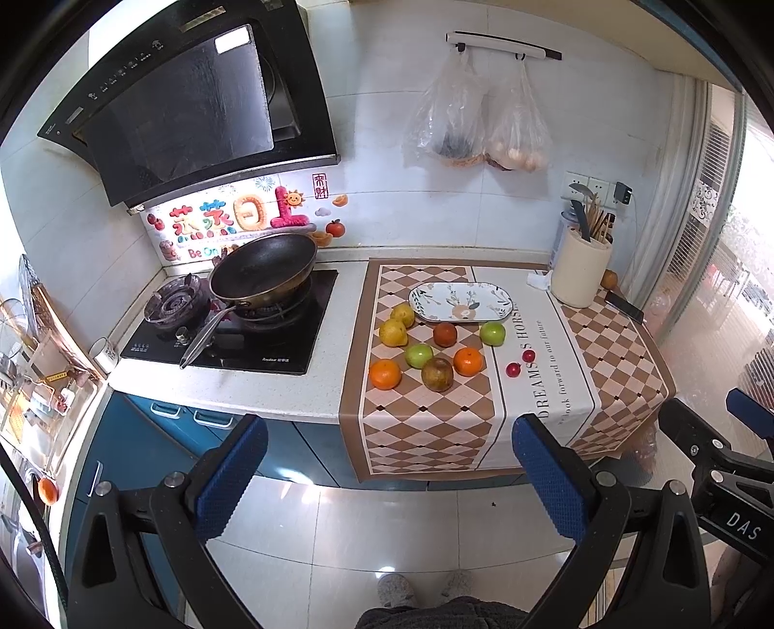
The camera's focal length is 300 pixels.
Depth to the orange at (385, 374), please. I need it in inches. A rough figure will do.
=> Roughly 23in.
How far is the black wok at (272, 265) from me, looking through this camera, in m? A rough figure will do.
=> Looks like 0.82m.
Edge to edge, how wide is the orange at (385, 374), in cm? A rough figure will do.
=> Roughly 6cm.
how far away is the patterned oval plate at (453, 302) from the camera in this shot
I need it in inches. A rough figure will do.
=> Approximately 31in.
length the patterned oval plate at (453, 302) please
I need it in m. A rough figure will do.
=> I'd put the patterned oval plate at (453, 302) at 0.28m.
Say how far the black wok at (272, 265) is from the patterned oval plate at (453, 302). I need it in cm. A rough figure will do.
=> About 53cm apart.
